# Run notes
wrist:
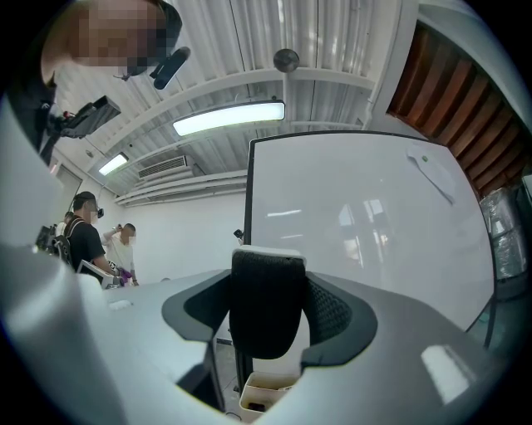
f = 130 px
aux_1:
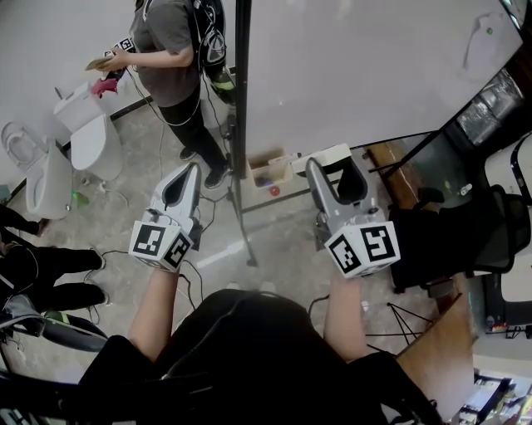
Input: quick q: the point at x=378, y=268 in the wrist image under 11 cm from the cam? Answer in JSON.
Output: {"value": false}
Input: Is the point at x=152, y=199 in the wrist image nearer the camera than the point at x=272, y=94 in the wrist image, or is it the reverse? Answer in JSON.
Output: {"value": "point at x=272, y=94 in the wrist image"}
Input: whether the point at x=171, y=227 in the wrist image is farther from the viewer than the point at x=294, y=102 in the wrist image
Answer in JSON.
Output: {"value": true}
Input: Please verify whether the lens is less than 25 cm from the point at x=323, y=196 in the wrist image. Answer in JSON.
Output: {"value": false}
